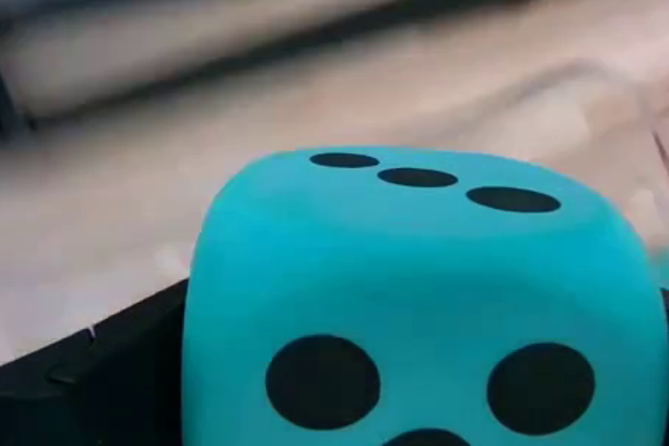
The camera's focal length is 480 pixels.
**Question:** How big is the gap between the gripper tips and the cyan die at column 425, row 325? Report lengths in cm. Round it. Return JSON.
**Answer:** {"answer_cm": 4}

